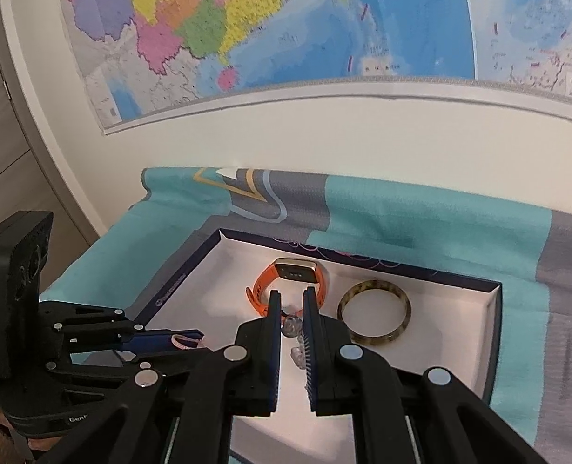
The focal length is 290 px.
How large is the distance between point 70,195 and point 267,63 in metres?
1.336

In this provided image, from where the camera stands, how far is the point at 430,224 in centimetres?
26.7

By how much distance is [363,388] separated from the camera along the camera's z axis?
6.4cm

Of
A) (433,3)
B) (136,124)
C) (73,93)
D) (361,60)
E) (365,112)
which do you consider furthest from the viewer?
(73,93)

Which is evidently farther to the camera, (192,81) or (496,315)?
(192,81)

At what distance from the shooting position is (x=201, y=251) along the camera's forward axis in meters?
0.311

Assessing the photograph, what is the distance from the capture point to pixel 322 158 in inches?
12.70

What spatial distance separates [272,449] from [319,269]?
15.7 cm

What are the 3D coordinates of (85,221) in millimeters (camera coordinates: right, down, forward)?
(-1029, -50, 1203)

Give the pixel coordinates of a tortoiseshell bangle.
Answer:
(374, 318)

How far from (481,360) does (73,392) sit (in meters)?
0.259

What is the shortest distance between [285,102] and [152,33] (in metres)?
0.250

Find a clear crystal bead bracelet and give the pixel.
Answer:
(293, 328)

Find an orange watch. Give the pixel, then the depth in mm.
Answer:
(270, 279), 275 mm

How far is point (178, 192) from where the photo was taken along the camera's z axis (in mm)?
499

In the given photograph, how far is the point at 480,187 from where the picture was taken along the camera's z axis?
0.232 metres

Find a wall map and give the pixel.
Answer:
[288, 23]

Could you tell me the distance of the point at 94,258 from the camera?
1.343 feet

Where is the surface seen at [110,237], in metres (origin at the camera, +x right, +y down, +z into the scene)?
(-0.318, 0.011, 0.448)

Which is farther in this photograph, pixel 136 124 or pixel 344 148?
pixel 136 124

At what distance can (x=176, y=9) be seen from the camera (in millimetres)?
269
